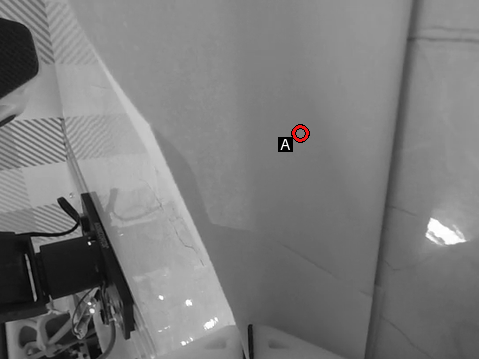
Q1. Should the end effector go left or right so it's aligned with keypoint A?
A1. Right

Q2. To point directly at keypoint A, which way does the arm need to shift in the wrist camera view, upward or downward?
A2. Up

